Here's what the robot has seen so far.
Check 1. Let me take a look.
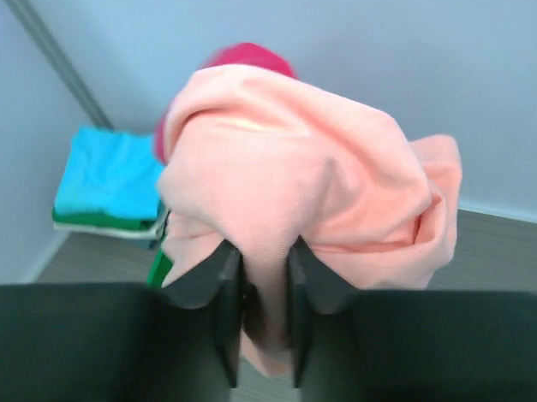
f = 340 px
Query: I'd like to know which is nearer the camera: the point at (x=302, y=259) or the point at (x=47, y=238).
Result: The point at (x=302, y=259).
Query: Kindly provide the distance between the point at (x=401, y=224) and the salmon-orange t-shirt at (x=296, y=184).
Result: 50 mm.
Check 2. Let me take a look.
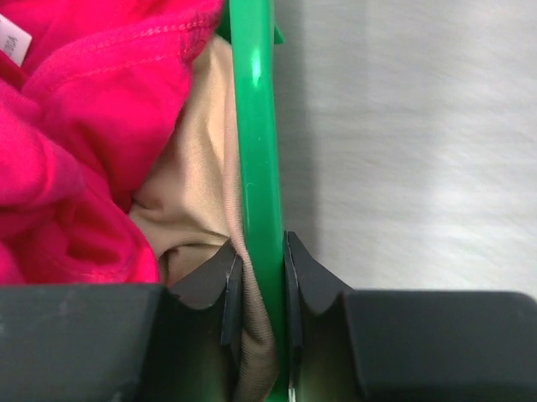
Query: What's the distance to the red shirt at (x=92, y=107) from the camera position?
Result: 111 mm.
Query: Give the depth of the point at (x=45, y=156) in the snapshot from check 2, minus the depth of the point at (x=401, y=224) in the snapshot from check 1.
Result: -46 mm.
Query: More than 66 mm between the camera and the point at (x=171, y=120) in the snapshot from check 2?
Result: Yes.
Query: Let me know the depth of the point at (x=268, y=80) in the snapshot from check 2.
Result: 97 mm.
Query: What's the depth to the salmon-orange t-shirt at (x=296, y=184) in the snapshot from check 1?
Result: 119 mm.
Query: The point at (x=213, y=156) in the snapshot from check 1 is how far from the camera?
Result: 126 mm.
